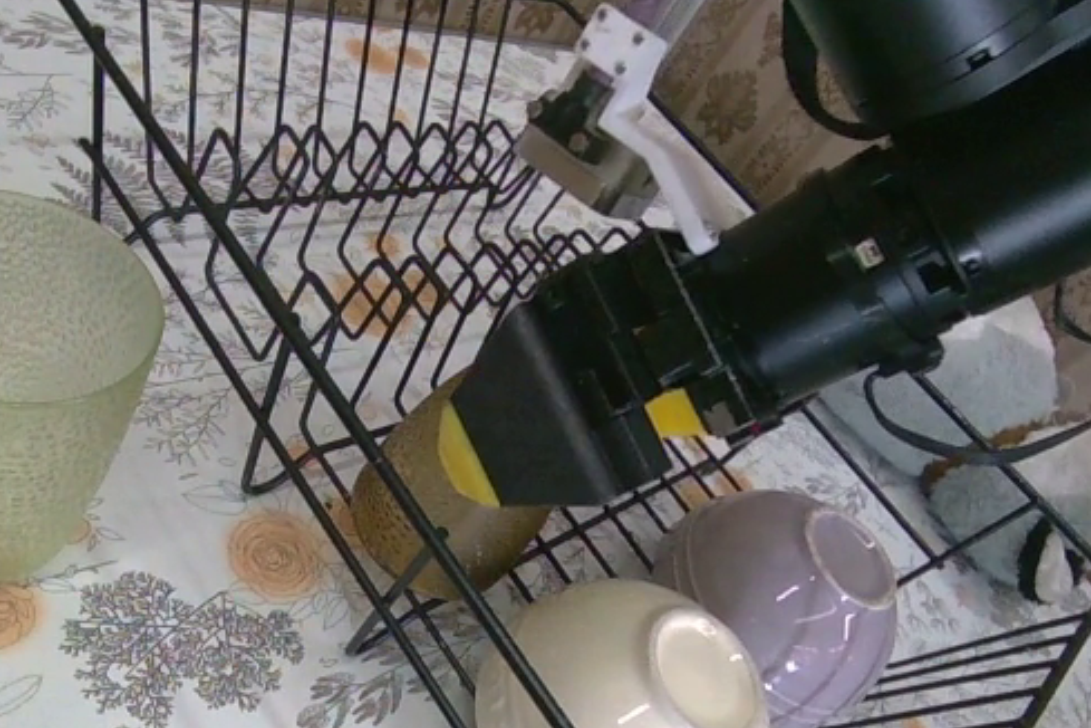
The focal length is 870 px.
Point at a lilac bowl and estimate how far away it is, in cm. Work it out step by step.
Position in the image: (777, 606)
Endpoints: (716, 498), (867, 686)
Span in the image = sqrt((867 - 716)**2 + (686 - 498)**2) = 241 px
Real span ~ 10.2 cm
Distance = focal length * real span / span in the image = 870 * 10.2 / 241 = 36.8 cm
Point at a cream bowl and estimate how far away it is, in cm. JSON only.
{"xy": [623, 720], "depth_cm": 28.6}
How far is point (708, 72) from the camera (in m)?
0.861
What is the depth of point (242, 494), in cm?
36.4
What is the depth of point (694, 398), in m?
0.241
